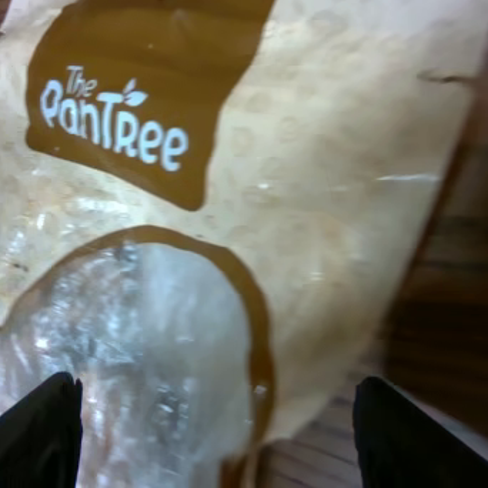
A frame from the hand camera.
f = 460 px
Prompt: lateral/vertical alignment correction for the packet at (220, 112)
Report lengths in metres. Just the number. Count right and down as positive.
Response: (-0.002, -0.053)

